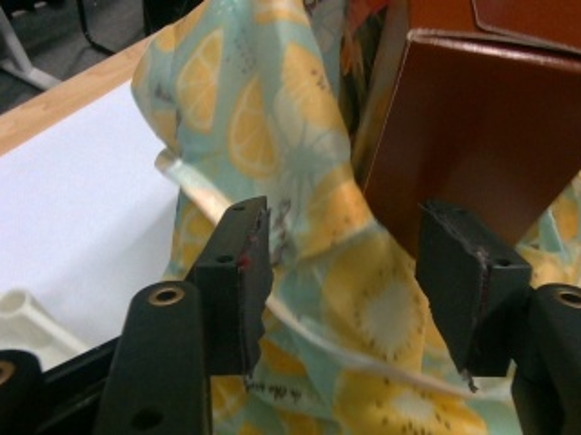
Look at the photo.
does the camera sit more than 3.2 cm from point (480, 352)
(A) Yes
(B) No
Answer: A
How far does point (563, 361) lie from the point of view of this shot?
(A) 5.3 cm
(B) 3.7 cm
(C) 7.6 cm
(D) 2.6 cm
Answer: A
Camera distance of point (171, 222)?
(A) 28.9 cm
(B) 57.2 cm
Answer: A
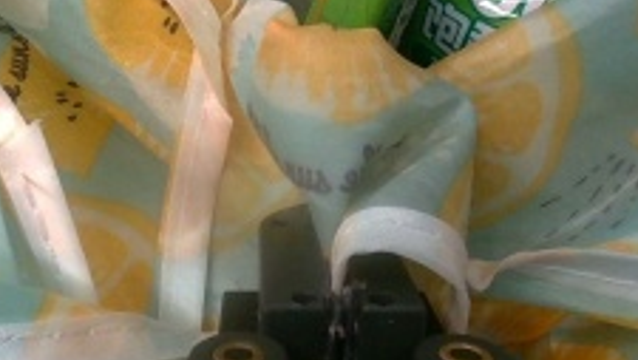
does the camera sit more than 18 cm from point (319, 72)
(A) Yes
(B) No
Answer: B
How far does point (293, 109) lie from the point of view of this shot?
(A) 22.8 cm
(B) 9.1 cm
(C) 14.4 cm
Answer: B
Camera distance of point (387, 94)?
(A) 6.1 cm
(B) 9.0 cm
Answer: B
